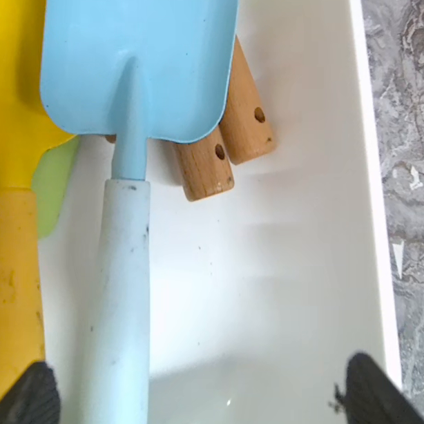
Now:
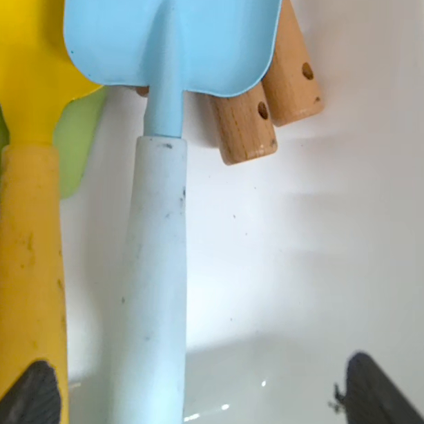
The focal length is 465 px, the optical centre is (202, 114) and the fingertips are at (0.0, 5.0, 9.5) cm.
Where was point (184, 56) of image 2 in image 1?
[147, 107]
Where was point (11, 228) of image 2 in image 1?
out of view
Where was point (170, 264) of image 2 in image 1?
[135, 294]
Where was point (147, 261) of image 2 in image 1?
[113, 291]
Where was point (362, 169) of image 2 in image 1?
[310, 199]
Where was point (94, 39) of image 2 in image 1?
[67, 95]
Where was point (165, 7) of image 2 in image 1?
[130, 65]
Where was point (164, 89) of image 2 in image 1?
[129, 137]
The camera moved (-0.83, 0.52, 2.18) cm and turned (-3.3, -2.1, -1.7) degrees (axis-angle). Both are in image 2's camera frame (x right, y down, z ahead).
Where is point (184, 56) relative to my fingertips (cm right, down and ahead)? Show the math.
Match in image 1: (147, 107)
Lens distortion: small, but non-square pixels can throw off triangulation
Depth by eye ≈ 15.0 cm
Right of the camera ≈ -0.6 cm
Down from the camera ≈ -1.7 cm
Offset = (right, down, depth) - fingertips = (-0.6, -1.7, 15.0) - (0.0, 5.0, 9.5) = (-0.6, -6.7, 5.5) cm
Would the fingertips close on that exact spot? no
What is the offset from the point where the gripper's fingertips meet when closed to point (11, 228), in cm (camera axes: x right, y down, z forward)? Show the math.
Match in image 1: out of view, so can't triangulate
Depth by eye ≈ 13.1 cm
Right of the camera ≈ -5.4 cm
Down from the camera ≈ 3.0 cm
Offset = (right, down, depth) - fingertips = (-5.4, 3.0, 13.1) - (0.0, 5.0, 9.5) = (-5.4, -2.0, 3.6) cm
Would the fingertips close on that exact spot? no
